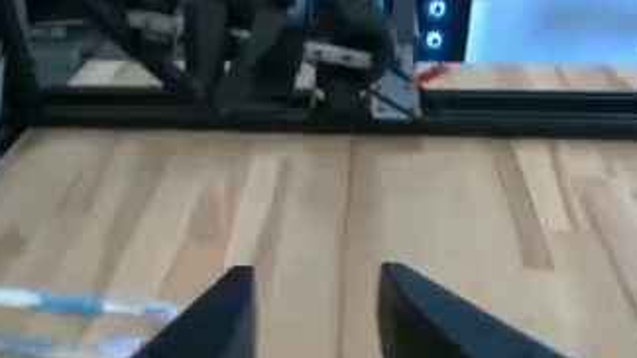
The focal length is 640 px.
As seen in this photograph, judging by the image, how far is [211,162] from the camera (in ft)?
2.136

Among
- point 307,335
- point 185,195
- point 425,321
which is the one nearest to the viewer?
point 425,321

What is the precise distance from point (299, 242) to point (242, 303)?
18.15 inches

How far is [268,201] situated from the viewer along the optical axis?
1.956 ft

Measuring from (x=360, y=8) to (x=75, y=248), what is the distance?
344 millimetres

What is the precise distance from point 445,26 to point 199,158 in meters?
1.854

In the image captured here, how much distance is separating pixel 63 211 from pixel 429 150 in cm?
36.5

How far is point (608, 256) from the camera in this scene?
0.531 metres

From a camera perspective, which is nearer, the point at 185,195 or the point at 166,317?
the point at 166,317

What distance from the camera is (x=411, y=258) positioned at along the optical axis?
0.530m

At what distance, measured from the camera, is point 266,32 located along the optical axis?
0.411 metres

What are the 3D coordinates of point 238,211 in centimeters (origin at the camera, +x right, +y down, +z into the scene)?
(-7.4, 3.0, 58.5)

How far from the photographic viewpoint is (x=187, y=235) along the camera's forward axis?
557mm

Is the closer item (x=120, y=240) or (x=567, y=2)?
(x=120, y=240)

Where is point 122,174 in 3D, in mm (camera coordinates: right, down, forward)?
(-199, -5, 635)

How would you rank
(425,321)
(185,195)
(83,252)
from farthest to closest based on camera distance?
(185,195), (83,252), (425,321)

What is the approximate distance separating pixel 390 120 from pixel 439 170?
0.269ft

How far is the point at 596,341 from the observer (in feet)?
1.506

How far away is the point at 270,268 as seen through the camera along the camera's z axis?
0.521 metres

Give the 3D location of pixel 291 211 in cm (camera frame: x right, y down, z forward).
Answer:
(-2.6, 3.0, 58.5)

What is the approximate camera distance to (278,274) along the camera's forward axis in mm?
515

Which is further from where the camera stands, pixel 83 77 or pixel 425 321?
pixel 83 77

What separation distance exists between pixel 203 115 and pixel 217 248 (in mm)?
209
